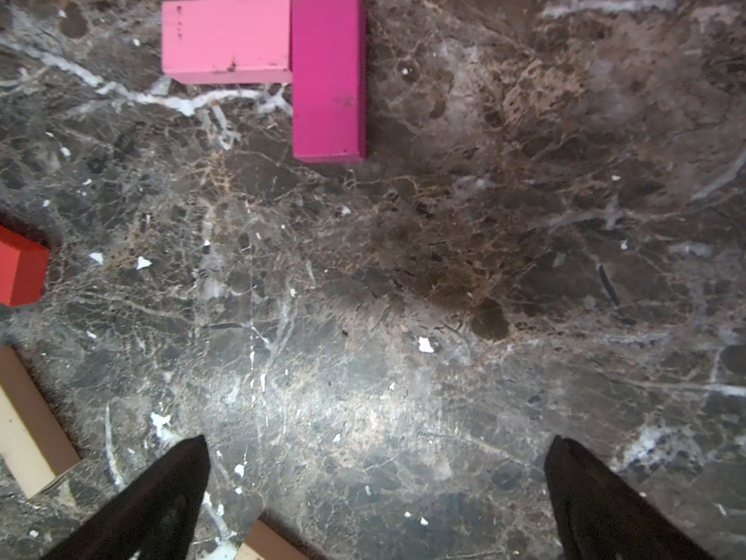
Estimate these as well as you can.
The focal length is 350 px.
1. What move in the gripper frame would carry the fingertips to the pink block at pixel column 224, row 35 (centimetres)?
left: 6.6, up: 10.0 and forward: 11.1
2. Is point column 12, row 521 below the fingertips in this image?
yes
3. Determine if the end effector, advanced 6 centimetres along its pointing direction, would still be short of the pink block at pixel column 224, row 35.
yes
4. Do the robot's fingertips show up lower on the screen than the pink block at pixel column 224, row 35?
yes
